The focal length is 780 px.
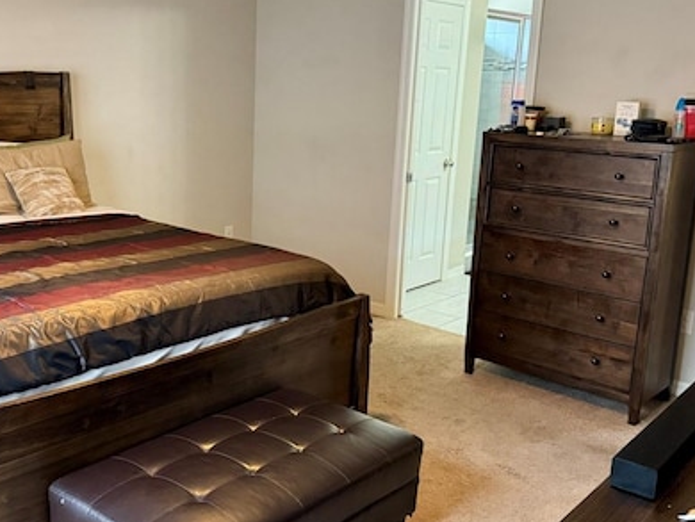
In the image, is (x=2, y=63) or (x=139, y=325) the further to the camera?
(x=2, y=63)

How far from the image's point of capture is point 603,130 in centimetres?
396

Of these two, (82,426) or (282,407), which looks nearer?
(82,426)

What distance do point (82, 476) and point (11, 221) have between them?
5.60 feet

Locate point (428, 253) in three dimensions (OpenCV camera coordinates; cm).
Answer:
(59, -5, 576)

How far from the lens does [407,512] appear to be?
2501 millimetres

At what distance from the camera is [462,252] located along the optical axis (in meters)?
6.31

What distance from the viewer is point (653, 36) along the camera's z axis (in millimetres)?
3883

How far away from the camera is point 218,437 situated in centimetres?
232

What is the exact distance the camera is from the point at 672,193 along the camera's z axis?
352 centimetres

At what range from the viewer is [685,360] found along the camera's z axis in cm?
407

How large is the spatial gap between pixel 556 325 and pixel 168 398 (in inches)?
84.8

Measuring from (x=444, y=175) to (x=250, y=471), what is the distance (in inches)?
152

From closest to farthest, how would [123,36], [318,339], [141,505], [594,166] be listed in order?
1. [141,505]
2. [318,339]
3. [594,166]
4. [123,36]

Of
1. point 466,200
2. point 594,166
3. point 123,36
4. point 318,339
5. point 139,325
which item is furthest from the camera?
point 466,200

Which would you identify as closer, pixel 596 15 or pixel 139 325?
pixel 139 325

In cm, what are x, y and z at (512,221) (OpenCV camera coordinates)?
(81, -19, 392)

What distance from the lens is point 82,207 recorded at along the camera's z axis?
375 centimetres

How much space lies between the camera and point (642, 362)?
144 inches

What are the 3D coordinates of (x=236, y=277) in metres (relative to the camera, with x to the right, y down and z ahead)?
(-0.40, 0.06, 2.76)

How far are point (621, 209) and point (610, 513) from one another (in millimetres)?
2542

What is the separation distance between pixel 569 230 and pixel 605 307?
388 millimetres

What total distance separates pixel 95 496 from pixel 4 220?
6.05ft
